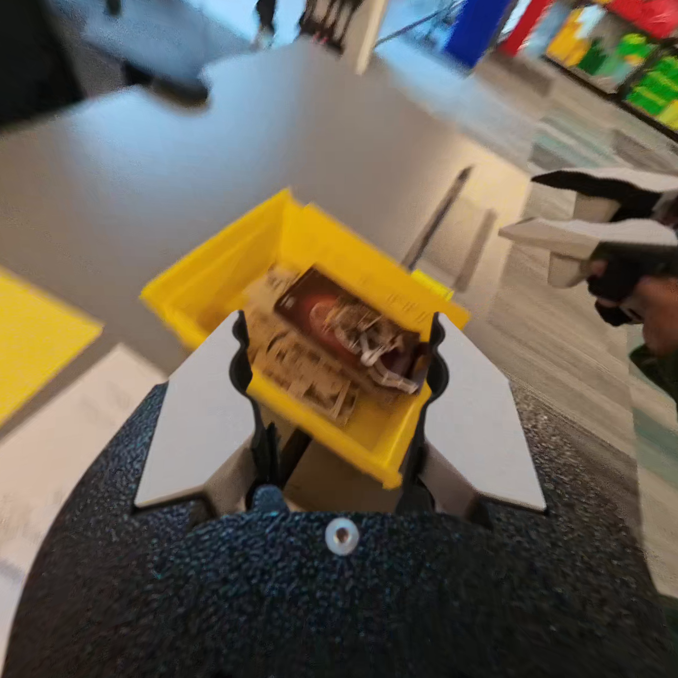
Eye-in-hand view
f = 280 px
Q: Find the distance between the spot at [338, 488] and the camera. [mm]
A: 316 mm.
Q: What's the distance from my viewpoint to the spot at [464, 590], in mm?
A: 44 mm.
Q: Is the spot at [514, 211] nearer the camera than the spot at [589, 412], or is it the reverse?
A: The spot at [514, 211].
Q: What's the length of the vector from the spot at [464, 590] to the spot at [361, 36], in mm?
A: 2582 mm.
